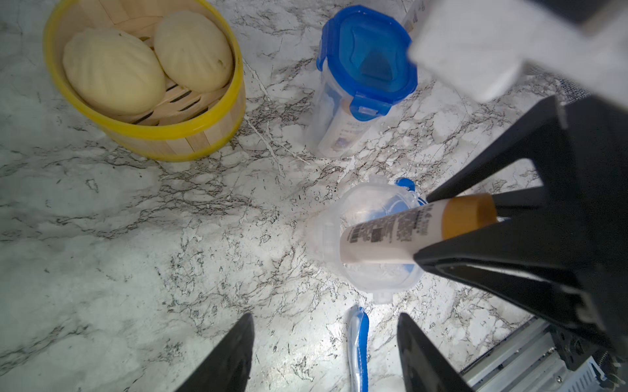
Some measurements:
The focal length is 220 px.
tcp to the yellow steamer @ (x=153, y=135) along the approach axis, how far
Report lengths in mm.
141
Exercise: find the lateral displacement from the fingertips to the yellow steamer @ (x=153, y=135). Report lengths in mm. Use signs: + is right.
-153
